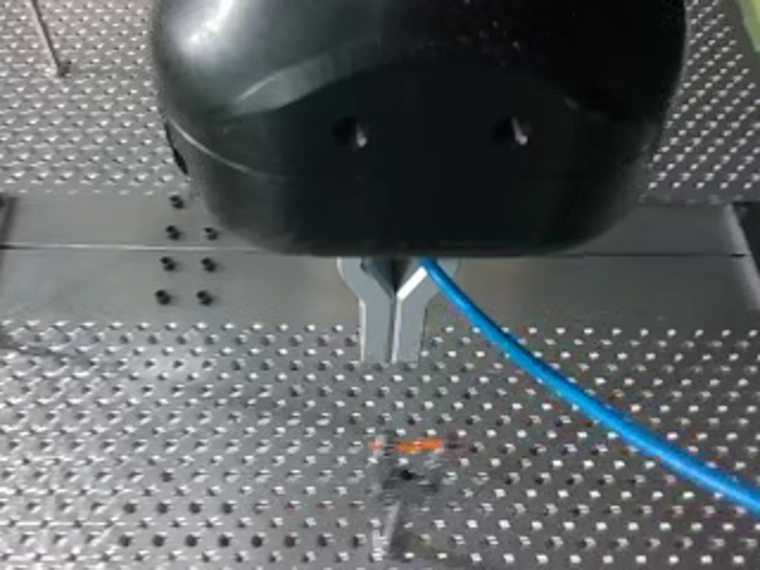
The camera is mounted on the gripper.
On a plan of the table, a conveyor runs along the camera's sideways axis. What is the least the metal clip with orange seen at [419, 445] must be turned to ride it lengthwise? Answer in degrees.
2 deg
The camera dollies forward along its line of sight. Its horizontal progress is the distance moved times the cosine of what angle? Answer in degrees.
56 deg
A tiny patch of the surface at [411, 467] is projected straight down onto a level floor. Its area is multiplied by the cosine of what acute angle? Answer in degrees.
3 deg
